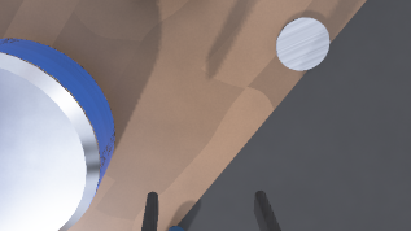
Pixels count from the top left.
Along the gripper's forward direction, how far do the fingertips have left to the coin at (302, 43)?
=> 2.9 cm.
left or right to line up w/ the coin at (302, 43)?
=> Right.
